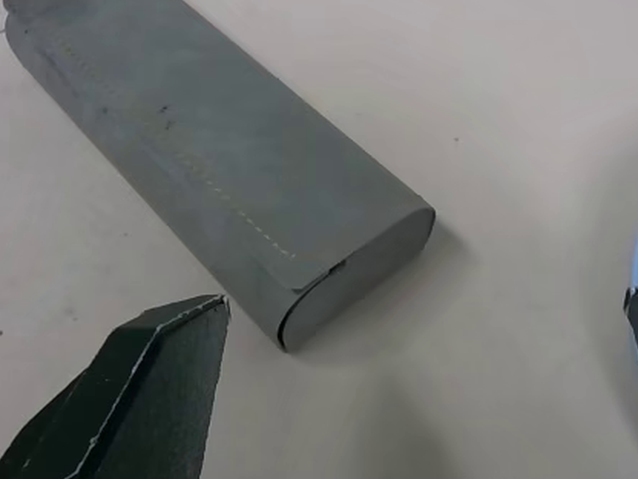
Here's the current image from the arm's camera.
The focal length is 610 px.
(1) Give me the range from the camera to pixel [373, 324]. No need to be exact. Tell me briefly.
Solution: 6 inches, roughly.
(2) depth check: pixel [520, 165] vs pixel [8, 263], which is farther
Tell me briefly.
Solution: It would be pixel [520, 165].
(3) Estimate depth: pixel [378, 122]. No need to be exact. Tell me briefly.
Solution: 7 inches or so.
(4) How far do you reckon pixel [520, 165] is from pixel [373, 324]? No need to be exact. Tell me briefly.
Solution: ~3 inches
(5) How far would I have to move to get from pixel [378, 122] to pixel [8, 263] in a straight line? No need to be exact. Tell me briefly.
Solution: Close to 4 inches.
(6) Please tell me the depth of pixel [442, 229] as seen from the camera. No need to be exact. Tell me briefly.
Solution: 6 inches, roughly.
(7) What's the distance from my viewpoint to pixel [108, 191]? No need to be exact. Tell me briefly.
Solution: That's 6 inches.
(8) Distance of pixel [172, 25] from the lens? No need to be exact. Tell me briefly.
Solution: 7 inches or so.
